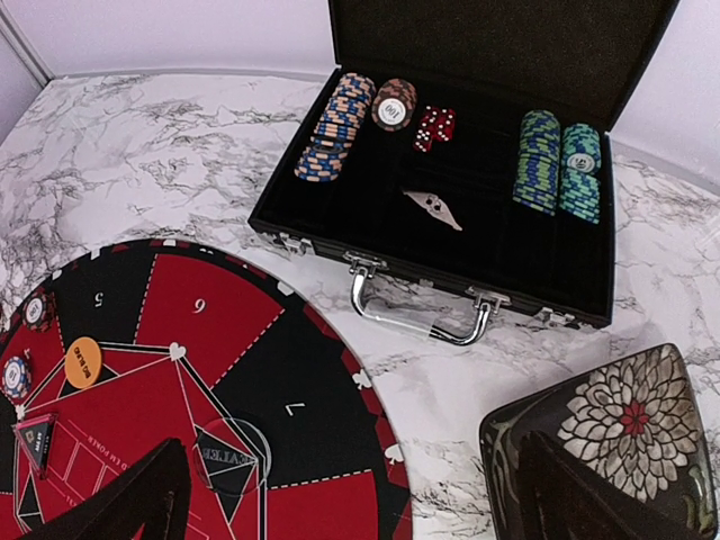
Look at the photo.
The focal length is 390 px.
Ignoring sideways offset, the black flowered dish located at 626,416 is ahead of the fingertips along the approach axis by 0.098 meters.
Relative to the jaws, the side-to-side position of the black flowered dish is 0.215 meters to the right.
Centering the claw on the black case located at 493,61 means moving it 0.136 meters to the right and 0.125 meters up.
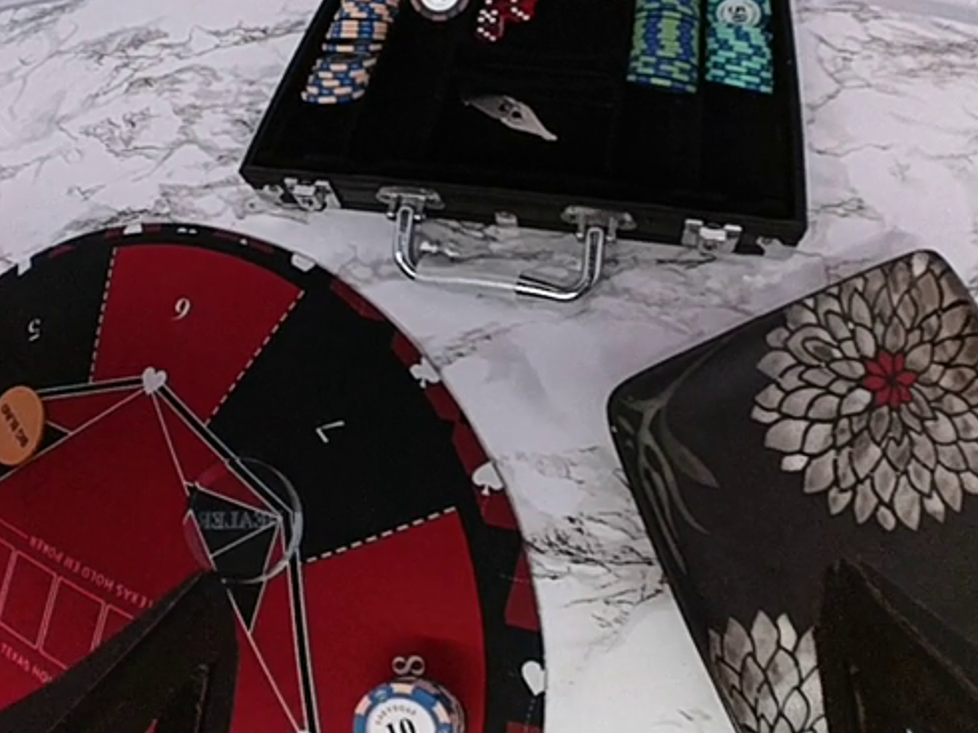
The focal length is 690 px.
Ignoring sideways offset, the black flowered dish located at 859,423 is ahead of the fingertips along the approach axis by 0.163 meters.
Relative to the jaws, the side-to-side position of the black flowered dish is 0.156 meters to the right.
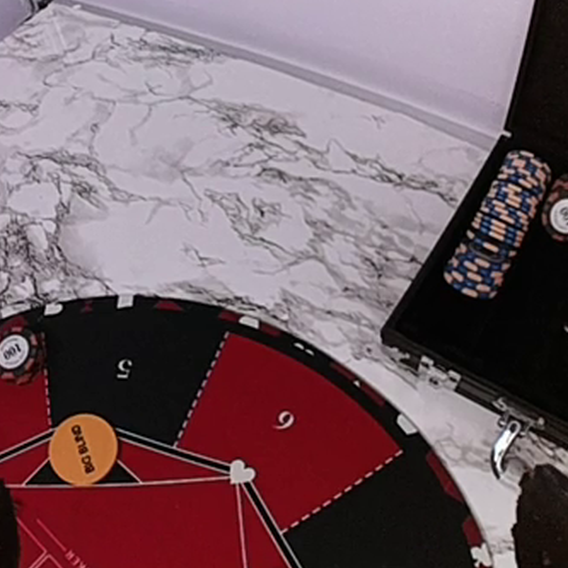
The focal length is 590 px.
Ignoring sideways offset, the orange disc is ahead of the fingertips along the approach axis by 0.193 meters.
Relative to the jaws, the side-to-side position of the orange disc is 0.116 meters to the left.
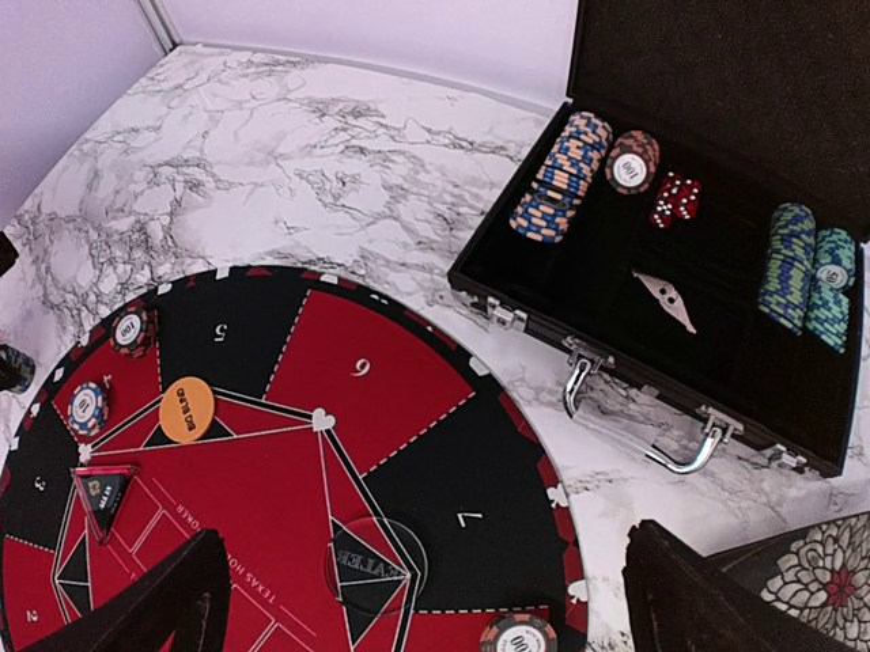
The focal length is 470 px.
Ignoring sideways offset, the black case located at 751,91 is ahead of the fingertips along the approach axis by 0.241 meters.
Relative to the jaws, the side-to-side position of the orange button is 0.169 meters to the left.
